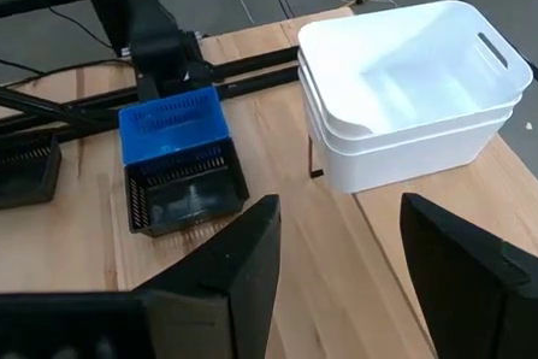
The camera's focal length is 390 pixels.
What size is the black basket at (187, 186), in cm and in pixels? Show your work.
Real span ≈ 16.1 cm
Edges: (128, 205), (242, 173)
Span in pixels = √((242 − 128)² + (205 − 173)²) = 118 px
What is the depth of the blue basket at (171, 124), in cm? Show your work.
Real span ≈ 15.6 cm
Edges: (120, 138), (221, 111)
Span in pixels = √((221 − 120)² + (138 − 111)²) = 105 px
Depth = focal length × real span ÷ span in pixels = 390 × 15.6 ÷ 105 = 57.9 cm
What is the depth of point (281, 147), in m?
0.651
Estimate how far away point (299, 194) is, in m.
0.595
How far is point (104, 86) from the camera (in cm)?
73.6
